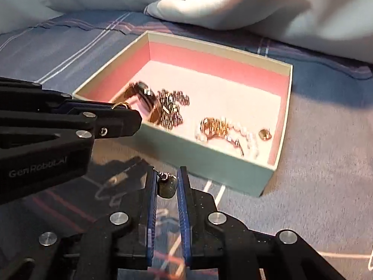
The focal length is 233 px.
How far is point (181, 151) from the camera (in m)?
0.190
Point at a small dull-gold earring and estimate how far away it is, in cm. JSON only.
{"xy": [167, 188], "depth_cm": 12.3}
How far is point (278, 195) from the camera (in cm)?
17.9
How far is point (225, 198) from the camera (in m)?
0.187
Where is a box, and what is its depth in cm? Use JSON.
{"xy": [219, 47], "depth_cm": 27.3}
